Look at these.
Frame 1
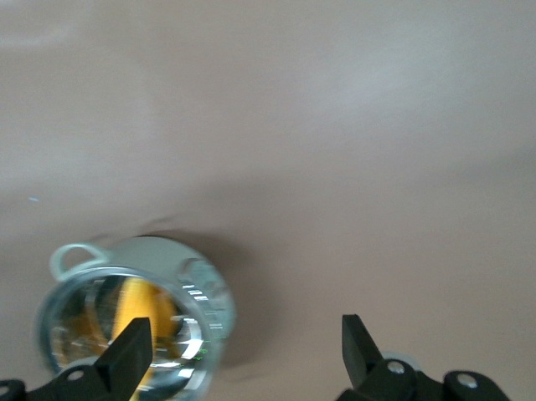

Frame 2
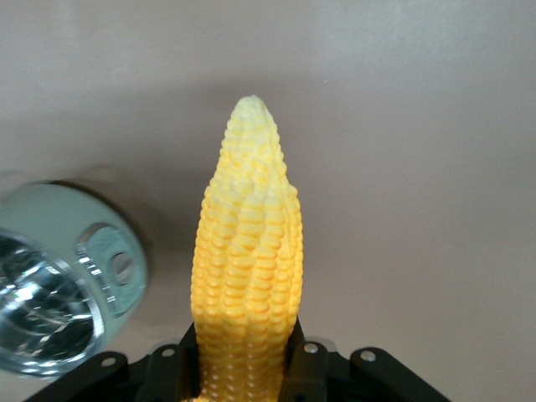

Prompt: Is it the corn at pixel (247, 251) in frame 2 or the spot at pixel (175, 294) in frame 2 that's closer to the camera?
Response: corn at pixel (247, 251) in frame 2

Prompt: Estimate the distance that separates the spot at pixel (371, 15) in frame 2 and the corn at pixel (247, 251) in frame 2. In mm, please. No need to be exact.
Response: 330

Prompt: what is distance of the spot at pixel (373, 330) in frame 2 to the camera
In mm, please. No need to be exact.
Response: 505

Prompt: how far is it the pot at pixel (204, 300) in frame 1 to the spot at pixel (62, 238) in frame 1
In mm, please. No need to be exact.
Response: 286

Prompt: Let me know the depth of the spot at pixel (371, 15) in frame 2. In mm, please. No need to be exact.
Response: 333

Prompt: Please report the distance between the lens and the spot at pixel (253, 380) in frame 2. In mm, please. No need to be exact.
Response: 110

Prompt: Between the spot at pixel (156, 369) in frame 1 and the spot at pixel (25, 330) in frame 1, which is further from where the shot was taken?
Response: spot at pixel (25, 330) in frame 1

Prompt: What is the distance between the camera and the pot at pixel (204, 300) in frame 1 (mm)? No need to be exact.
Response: 435

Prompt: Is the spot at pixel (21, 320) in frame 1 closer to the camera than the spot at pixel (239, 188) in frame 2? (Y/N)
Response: N

